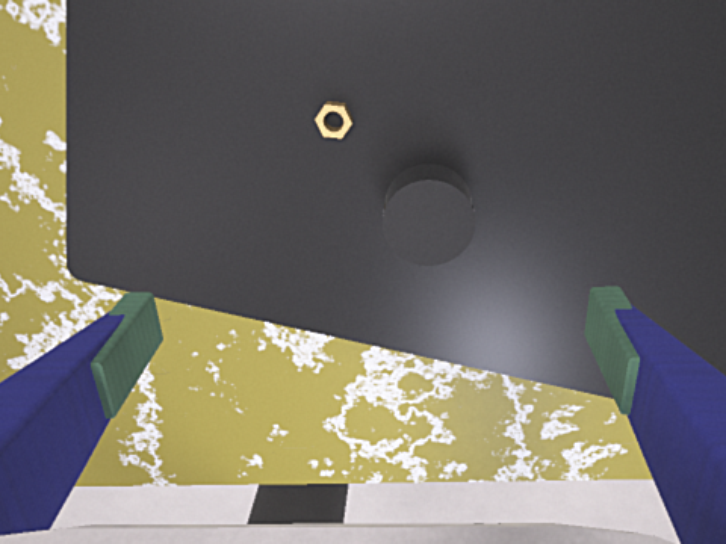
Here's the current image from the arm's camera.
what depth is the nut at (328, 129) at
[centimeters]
About 38.9 centimeters.
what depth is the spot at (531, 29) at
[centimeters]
About 35.9 centimeters.
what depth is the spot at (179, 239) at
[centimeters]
About 44.1 centimeters.
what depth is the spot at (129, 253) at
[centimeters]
About 44.9 centimeters.
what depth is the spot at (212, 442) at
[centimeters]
About 52.5 centimeters.
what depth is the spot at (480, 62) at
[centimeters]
About 37.0 centimeters.
